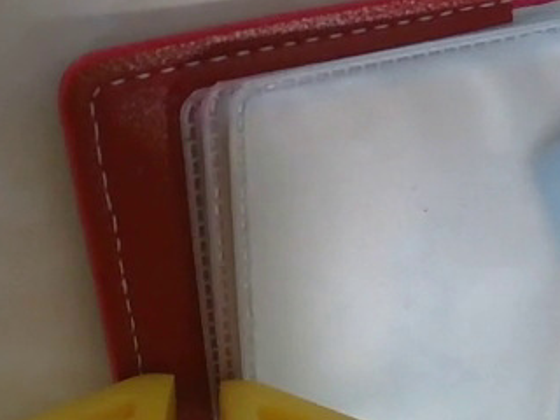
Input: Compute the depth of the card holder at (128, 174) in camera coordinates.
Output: Its depth is about 8.0 cm.
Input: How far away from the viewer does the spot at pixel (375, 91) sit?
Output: Depth: 8.5 cm.
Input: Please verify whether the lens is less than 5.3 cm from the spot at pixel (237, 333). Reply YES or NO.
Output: NO
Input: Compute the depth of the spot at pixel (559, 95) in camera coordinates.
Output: Looks like 9.3 cm.
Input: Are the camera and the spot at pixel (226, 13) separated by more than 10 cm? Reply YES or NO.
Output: NO
